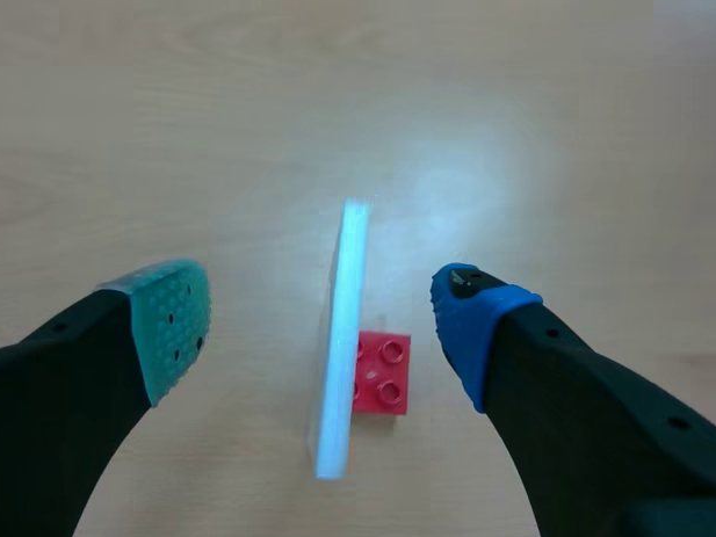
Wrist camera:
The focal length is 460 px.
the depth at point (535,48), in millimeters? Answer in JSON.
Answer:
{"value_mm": 275}
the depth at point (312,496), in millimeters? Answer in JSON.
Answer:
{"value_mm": 194}
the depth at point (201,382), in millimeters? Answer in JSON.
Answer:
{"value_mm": 204}
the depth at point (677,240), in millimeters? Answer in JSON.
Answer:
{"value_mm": 243}
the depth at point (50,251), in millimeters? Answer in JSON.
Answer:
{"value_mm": 215}
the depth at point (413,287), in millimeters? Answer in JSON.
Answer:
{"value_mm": 224}
